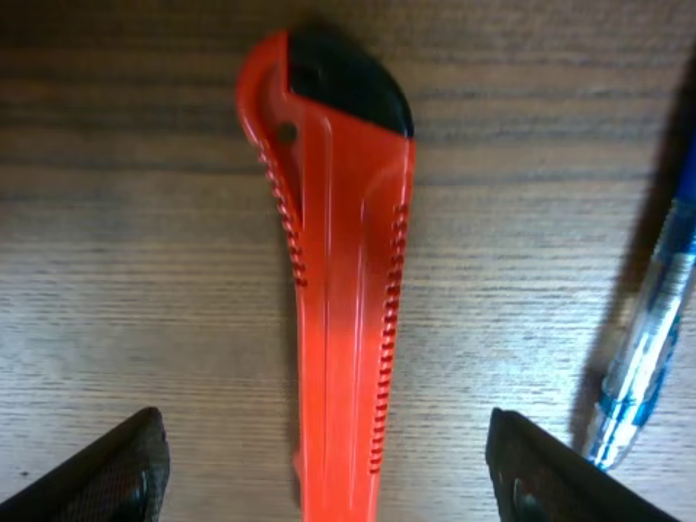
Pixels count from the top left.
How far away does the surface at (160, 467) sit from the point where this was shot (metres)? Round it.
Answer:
0.09 m
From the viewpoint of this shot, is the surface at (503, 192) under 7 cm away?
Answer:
no
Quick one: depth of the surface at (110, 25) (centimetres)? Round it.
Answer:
10 cm
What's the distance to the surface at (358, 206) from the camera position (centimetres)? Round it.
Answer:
11 cm
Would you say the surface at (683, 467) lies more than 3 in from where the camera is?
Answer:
yes
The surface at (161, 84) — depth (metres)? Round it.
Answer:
0.11 m
